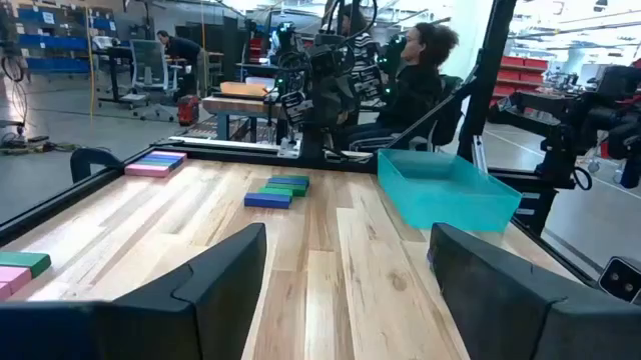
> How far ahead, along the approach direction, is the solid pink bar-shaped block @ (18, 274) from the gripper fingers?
Roughly 0.172 m ahead of the tips.
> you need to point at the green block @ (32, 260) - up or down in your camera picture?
Down, in the image.
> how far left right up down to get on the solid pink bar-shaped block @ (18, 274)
0.313 m left and 0.140 m down.
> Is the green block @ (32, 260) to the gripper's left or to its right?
Left, that's it.
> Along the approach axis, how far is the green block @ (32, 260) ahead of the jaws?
0.195 m from the fingertips.
